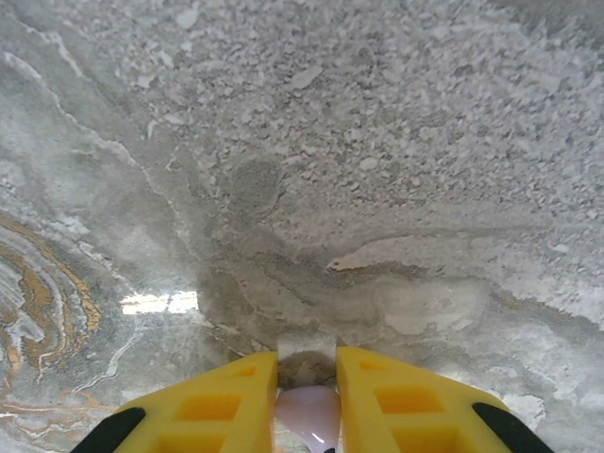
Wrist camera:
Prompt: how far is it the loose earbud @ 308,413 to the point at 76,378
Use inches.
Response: About 2.4 inches, straight-line.

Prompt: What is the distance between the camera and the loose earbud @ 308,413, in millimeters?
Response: It's 89 millimeters away.

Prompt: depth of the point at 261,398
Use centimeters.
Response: Close to 6.8 centimeters.

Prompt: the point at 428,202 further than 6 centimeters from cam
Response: yes

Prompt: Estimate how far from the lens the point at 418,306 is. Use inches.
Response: 3.4 inches, roughly.

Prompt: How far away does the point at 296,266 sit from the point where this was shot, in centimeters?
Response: It's roughly 8.3 centimeters from the lens.

